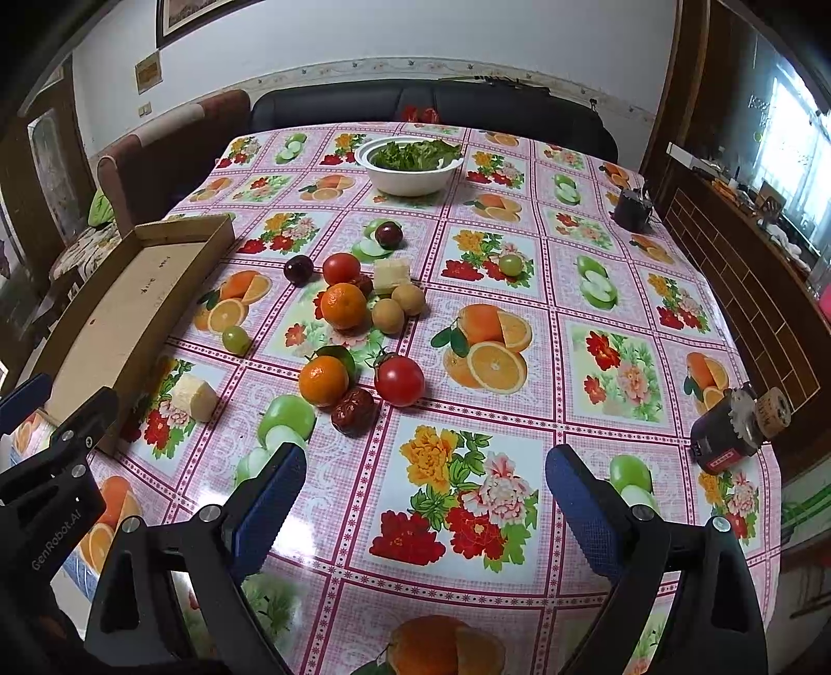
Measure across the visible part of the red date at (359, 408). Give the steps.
Real size ≈ 3.1 cm
Edges: (341, 433), (371, 394)
Apparent size = √((371 - 341)² + (433 - 394)²) = 49 px
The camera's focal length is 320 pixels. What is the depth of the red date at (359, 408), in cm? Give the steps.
Depth = focal length · real size / apparent size = 320 · 3.1 / 49 = 20.2 cm
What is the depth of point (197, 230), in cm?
31.2
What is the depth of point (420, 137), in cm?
41.0
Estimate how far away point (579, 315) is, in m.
0.28
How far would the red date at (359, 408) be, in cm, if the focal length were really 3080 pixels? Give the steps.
Depth = focal length · real size / apparent size = 3080 · 3.1 / 49 = 194.9 cm
